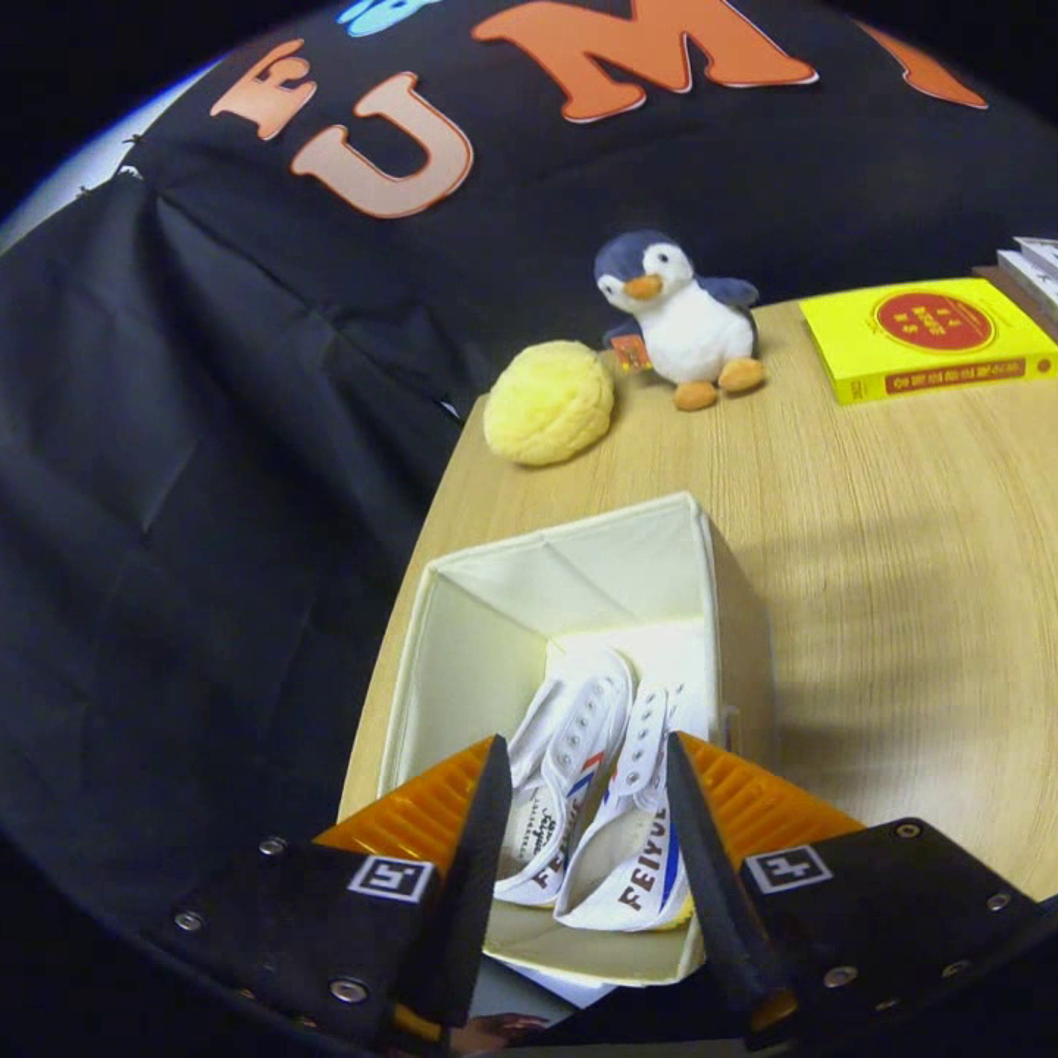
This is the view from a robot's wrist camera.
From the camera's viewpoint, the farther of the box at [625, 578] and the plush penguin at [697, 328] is the plush penguin.
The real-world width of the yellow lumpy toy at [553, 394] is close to fourteen centimetres.
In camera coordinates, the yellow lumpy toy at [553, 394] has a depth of forty-nine centimetres.
